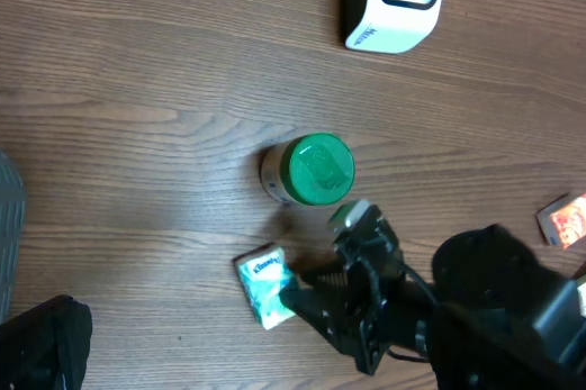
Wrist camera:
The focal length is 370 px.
How wide is the green-lidded jar where the fingers would close on it in cm? Round it. Tell me briefly.
Answer: Approximately 6 cm.
How long is it, the green-lidded jar in cm? Round it. Answer in a sentence.
Answer: I'd guess 9 cm.
Where along the depth axis is the green-lidded jar, counting from the camera in cm? Round it. Answer in a sentence.
Answer: The camera is 32 cm from the green-lidded jar.
